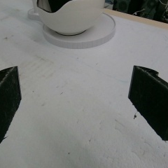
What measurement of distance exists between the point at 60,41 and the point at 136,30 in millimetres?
174

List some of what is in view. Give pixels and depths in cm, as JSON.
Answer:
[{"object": "cup", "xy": [72, 14], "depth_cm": 26.0}]

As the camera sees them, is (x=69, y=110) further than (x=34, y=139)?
Yes

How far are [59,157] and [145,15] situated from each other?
1.692 m

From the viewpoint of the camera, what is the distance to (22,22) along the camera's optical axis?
0.391 metres

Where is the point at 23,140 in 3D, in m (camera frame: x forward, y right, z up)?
(0.172, -0.072, -0.067)

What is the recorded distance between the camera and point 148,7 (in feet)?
4.917

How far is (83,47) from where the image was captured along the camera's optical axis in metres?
0.303

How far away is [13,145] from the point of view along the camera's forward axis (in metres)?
0.167

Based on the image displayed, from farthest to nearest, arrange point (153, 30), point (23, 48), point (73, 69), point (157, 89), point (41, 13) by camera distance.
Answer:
point (153, 30)
point (23, 48)
point (41, 13)
point (73, 69)
point (157, 89)

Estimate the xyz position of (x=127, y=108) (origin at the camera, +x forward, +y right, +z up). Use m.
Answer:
(0.210, 0.056, -0.032)

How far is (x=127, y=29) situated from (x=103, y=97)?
0.207 meters

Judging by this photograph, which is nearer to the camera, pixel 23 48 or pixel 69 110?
pixel 69 110

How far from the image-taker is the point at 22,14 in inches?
16.83

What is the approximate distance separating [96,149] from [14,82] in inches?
4.72

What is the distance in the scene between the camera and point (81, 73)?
0.255m

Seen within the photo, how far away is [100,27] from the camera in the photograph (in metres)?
0.341

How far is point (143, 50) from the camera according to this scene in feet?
0.986
